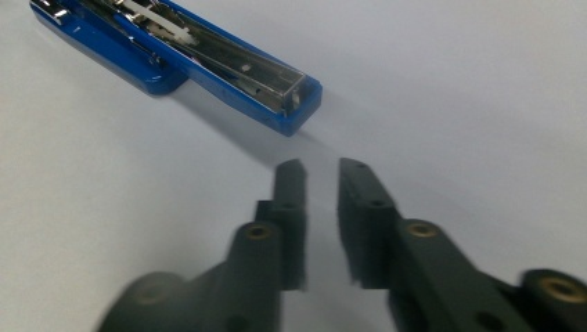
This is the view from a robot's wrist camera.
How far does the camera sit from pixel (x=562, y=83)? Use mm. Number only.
154
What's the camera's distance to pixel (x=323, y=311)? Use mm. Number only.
112
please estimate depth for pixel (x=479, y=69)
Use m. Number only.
0.162
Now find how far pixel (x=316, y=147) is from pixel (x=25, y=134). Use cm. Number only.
15.2
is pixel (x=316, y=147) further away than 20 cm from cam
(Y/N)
N
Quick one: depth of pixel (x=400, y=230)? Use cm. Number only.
6.9
